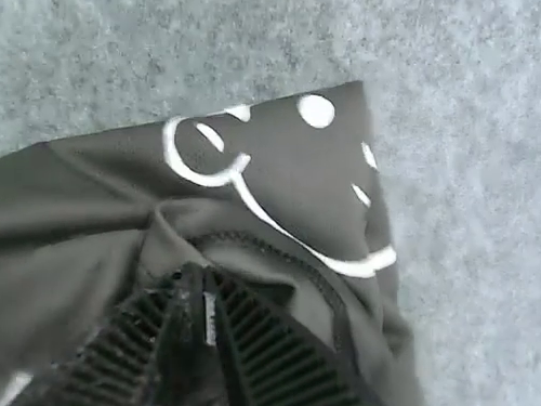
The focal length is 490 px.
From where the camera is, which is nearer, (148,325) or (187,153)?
(148,325)

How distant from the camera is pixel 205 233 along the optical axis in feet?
0.49

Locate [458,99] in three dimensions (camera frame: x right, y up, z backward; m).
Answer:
(0.067, 0.037, -0.183)

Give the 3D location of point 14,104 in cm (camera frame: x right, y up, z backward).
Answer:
(-8.1, 3.1, -15.2)

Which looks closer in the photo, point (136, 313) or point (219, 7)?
point (136, 313)

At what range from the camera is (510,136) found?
191mm

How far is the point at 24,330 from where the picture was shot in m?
0.14

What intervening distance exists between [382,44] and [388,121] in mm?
26

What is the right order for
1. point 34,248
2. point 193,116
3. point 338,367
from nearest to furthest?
point 338,367
point 34,248
point 193,116

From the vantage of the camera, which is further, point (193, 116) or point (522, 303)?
point (522, 303)

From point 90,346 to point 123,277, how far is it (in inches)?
2.00

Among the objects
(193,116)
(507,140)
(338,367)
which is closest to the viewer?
(338,367)

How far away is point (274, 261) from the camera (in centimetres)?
15.3

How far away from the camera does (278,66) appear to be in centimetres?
16.7

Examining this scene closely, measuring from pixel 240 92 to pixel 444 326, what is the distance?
4.95 inches

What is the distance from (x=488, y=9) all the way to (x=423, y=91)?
34 millimetres

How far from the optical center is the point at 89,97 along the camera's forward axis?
0.16 m

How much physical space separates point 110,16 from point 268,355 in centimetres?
11.5

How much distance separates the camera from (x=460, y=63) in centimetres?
18.0

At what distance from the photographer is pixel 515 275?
0.21m

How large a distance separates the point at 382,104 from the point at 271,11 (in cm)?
5.0

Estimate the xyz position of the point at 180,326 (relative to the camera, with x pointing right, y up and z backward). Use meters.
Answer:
(-0.022, -0.030, -0.118)

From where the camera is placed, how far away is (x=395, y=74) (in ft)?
0.58
